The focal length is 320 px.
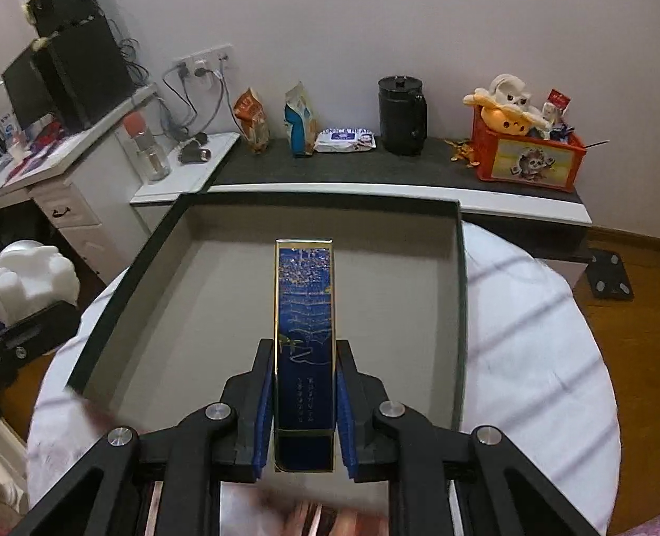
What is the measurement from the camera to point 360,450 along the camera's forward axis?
68mm

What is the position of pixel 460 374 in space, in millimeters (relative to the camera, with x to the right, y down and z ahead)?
(78, 62, 173)

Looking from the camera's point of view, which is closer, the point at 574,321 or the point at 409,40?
the point at 574,321

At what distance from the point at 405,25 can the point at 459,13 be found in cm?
17.2

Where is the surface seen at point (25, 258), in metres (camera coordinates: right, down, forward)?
(-0.137, -0.005, 0.099)

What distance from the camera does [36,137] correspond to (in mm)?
957

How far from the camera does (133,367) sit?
0.819ft

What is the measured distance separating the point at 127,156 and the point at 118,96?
0.237m

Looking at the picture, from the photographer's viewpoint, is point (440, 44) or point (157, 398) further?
point (440, 44)

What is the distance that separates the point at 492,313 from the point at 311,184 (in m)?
0.740

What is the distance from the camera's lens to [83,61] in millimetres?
662

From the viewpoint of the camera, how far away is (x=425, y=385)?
218mm

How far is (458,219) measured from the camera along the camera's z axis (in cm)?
25.1

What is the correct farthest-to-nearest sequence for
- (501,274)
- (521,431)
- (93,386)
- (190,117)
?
(190,117) > (501,274) > (93,386) > (521,431)

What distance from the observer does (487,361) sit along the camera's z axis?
0.729 feet

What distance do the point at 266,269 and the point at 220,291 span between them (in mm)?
49

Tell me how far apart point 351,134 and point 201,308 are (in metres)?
0.890

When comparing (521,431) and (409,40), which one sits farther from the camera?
(409,40)

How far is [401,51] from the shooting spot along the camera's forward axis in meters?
0.805

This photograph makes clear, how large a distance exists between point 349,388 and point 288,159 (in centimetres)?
101.0

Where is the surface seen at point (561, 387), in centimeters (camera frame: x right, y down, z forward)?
(18.3, 9.2, 19.4)

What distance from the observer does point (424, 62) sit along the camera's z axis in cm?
81.8

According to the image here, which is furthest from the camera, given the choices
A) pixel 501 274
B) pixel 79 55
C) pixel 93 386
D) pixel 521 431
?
pixel 79 55
